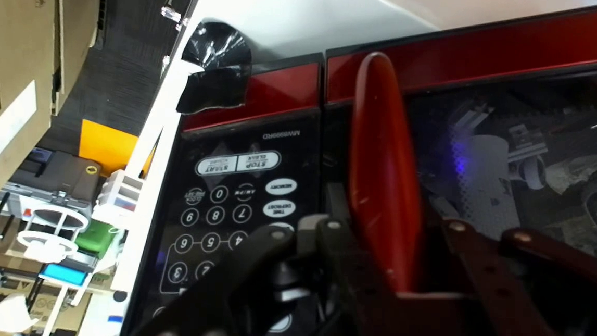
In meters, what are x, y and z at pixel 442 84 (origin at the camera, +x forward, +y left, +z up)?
(0.203, -0.077, 0.045)

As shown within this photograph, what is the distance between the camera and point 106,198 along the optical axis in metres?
2.002

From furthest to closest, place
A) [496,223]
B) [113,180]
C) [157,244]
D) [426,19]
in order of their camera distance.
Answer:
1. [113,180]
2. [426,19]
3. [157,244]
4. [496,223]

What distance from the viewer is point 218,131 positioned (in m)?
0.234

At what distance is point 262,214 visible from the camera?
7.77 inches

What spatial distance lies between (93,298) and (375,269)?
3.245m

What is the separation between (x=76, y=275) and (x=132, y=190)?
0.595 m

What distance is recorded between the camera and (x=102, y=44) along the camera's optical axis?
4.518 feet

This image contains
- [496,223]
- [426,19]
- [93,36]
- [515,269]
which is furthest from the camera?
[93,36]

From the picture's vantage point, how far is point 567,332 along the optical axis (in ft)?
0.355

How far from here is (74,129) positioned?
6.470 ft

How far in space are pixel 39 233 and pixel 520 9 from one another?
7.041 ft

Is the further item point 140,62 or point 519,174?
point 140,62

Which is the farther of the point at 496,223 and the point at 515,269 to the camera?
the point at 496,223

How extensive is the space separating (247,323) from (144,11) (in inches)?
59.66

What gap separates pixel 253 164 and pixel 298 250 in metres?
0.100

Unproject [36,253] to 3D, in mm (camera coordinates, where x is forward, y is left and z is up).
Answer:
(1954, 1314, -429)

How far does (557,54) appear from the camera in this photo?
187 millimetres

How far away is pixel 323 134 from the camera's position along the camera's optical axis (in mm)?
209

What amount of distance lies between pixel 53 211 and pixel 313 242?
2.214 meters

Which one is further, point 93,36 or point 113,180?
point 113,180

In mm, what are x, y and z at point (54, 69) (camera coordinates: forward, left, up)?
(1043, 658, 267)

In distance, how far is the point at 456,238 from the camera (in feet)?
0.390
